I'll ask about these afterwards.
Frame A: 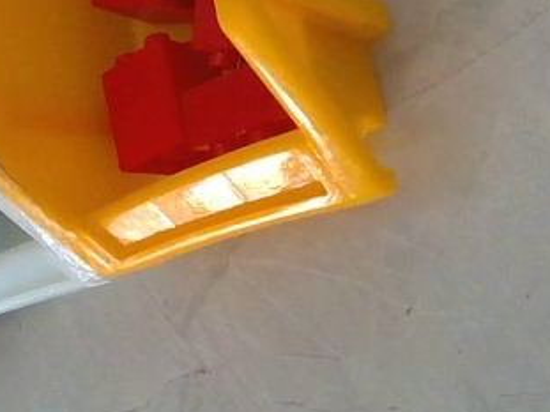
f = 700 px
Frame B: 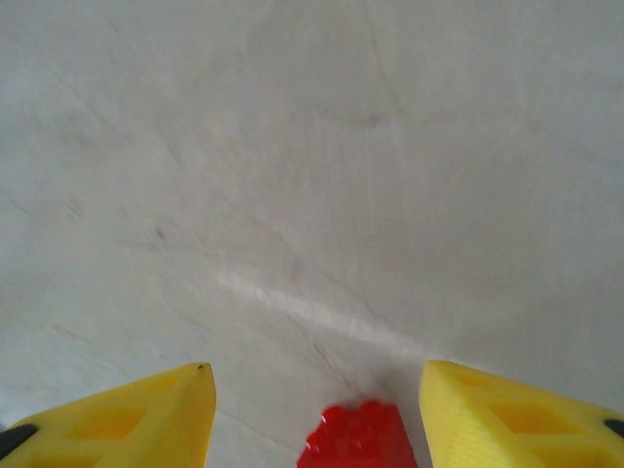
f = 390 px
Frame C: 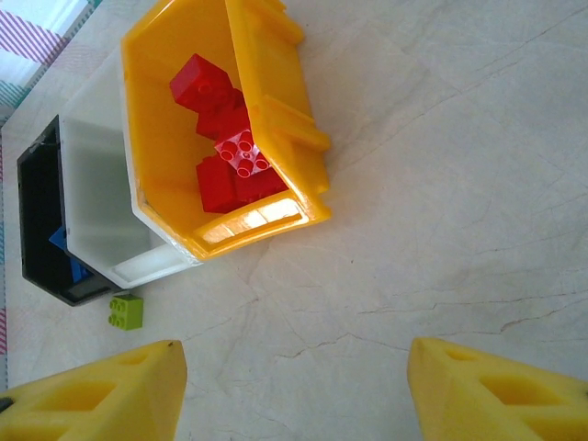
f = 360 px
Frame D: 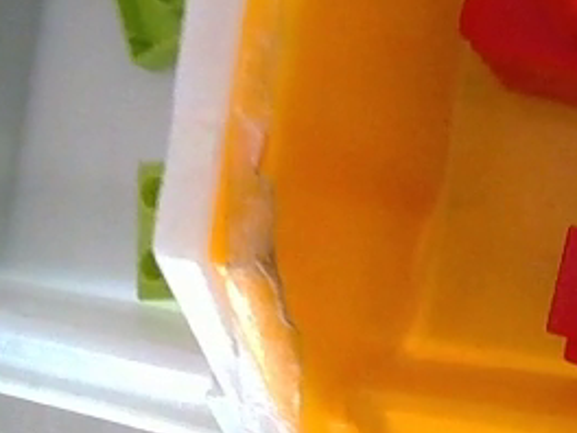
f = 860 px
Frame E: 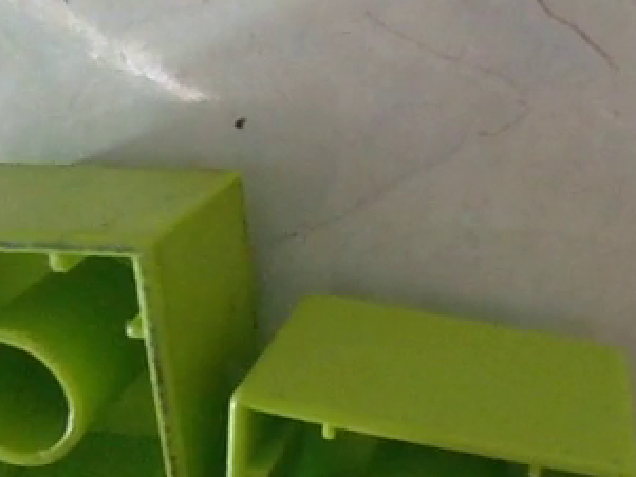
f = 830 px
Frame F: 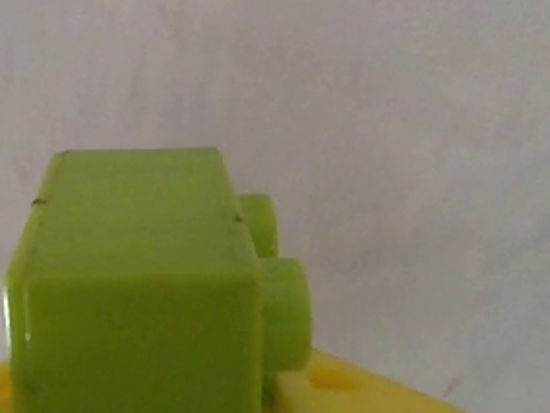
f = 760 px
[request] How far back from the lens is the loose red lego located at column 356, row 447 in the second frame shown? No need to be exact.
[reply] 13 centimeters.
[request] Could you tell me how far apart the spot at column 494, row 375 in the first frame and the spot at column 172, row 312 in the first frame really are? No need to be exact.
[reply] 13 centimeters.
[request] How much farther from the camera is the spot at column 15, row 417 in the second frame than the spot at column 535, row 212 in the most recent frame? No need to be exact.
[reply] 11 centimeters.
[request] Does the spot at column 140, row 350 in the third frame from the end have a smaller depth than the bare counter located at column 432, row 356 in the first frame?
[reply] Yes.
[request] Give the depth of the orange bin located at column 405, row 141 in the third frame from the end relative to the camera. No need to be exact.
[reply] 16 centimeters.
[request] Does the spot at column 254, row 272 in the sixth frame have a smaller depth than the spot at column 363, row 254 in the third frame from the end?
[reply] Yes.
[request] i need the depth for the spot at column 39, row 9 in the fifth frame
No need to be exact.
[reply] 8 centimeters.
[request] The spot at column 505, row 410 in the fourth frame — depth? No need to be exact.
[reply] 14 centimeters.
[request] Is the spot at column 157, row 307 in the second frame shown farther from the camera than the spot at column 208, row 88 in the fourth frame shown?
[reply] Yes.
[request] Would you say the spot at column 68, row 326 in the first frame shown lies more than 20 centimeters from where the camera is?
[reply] Yes.
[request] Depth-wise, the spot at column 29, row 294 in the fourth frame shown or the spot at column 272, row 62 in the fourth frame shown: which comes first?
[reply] The spot at column 272, row 62 in the fourth frame shown.
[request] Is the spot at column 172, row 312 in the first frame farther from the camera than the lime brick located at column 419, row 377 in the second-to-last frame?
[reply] Yes.
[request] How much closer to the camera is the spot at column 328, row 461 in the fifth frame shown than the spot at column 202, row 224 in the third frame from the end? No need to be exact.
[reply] 4 centimeters.
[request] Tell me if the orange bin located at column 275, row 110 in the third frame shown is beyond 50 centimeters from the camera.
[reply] No.
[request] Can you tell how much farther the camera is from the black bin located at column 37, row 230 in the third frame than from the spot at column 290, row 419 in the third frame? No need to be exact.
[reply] 14 centimeters.
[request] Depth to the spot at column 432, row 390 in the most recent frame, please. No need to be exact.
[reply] 14 centimeters.
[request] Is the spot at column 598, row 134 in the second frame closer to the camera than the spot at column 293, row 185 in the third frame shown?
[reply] Yes.
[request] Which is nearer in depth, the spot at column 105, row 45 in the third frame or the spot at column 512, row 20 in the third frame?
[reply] The spot at column 512, row 20 in the third frame.
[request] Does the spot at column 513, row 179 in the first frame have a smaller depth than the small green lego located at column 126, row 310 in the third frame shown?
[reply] Yes.
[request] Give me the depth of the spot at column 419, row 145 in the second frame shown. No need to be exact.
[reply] 13 centimeters.
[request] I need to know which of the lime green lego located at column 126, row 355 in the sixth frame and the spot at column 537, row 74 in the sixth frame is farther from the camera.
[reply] The spot at column 537, row 74 in the sixth frame.
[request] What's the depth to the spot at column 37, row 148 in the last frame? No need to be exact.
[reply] 13 centimeters.
